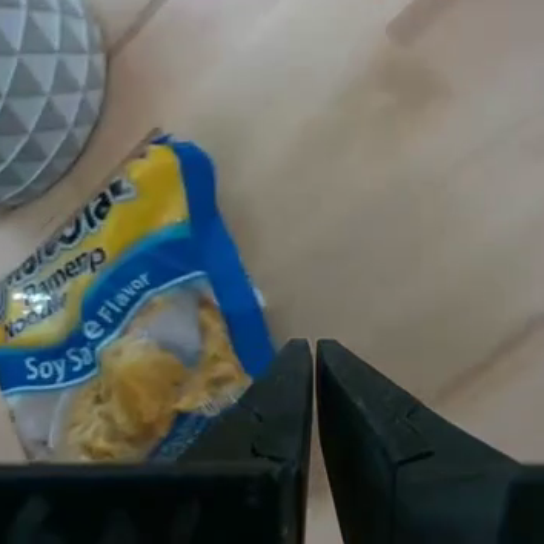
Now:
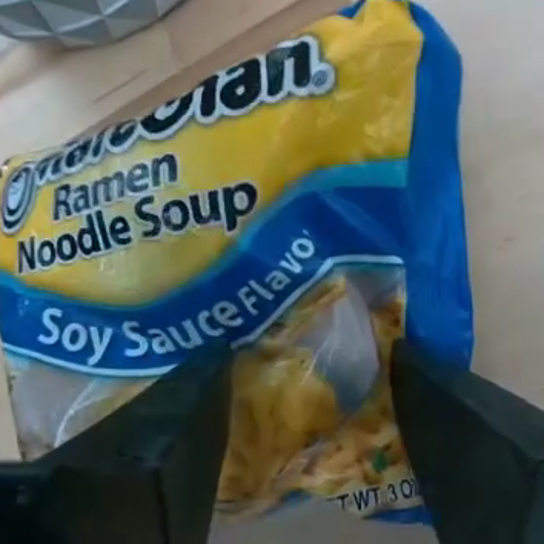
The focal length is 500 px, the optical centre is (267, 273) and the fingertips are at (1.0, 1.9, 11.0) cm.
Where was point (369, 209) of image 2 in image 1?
[174, 252]
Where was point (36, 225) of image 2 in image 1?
[13, 312]
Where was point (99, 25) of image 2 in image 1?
[27, 189]
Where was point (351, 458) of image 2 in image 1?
[202, 387]
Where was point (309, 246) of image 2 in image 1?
[140, 282]
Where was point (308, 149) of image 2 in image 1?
[134, 224]
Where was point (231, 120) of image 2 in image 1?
[104, 226]
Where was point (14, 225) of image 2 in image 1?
out of view
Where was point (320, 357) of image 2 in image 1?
[156, 339]
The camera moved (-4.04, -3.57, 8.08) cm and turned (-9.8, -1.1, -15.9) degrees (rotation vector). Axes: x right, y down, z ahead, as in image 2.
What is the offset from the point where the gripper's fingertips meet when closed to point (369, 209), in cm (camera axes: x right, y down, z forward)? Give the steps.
Same point in image 1: (174, 252)
Lens distortion: small
Corrected for the turn = (174, 252) rotated by (9.8, 1.1, 15.9) degrees = (203, 142)
Parallax in x = 203 - 369 = -166 px
Pixels from centre = 203 - 267 = -64 px
Depth = (focal length × move right - pixels from centre × move ahead) / parallax = (500 × (-4.04) - (-64) × 8.08) / (-166) = (-2020 - (-517.12)) / (-166) = -1502.88 / (-166) = 9.1 cm
Right of the camera = (x - centre x) × depth / focal length = (369 - 267) × 9.1 / 500 = 1.9 cm
Down from the camera = (y - centre y) × depth / focal length = (209 - 273) × 9.1 / 500 = -1.2 cm
From the fingertips = (right, down, depth) - fingertips = (1.9, -1.2, 9.1) - (1.0, 1.9, 11.0) = (0.9, -3.1, -1.9) cm
Between the fingers? no
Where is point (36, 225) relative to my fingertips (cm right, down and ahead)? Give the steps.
Same point in image 1: (13, 312)
Lens distortion: small
Corrected for the turn = (13, 312) rotated by (9.8, 1.1, 15.9) degrees = (32, 157)
Parallax in y = 157 - 225 = -68 px
Pixels from centre = 157 - 273 = -116 px
Depth = (focal length × move down - pixels from centre × move ahead) / parallax = (500 × (-3.57) - (-116) × 8.08) / (-68) = (-1785 - (-937.28)) / (-68) = -847.72 / (-68) = 12.5 cm
Right of the camera = (x - centre x) × depth / focal length = (36 - 267) × 12.5 / 500 = -5.8 cm
Down from the camera = (y - centre y) × depth / focal length = (225 - 273) × 12.5 / 500 = -1.2 cm
From the fingertips = (right, down, depth) - fingertips = (-5.8, -1.2, 12.5) - (1.0, 1.9, 11.0) = (-6.8, -3.1, 1.5) cm
Between the fingers? no
